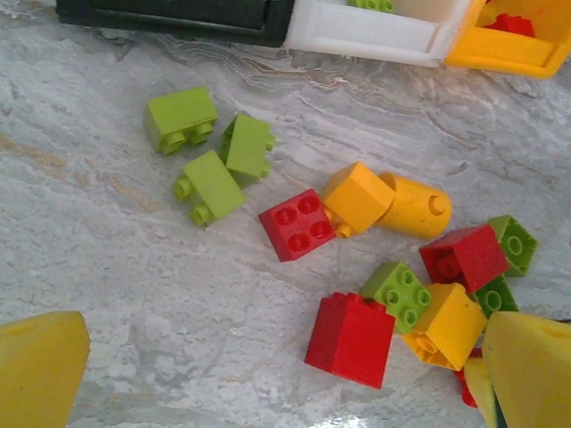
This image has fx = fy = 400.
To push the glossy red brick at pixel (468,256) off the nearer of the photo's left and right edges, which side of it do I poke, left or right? Left.
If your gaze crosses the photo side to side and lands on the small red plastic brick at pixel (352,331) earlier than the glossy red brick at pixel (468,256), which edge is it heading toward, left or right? Right.
